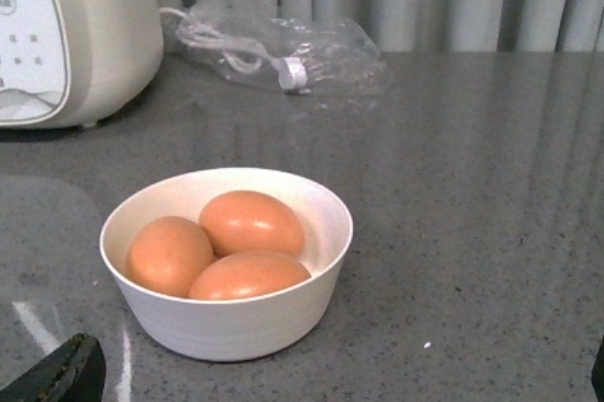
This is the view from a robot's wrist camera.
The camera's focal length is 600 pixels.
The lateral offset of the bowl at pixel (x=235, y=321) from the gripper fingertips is 3.0 cm left.
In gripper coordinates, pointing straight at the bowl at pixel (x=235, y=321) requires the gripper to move down.
